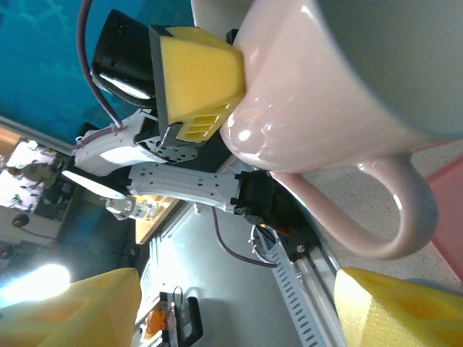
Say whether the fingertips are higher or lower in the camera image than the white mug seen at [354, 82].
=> lower
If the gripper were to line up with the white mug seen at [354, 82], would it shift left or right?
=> right
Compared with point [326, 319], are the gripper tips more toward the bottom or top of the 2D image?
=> top
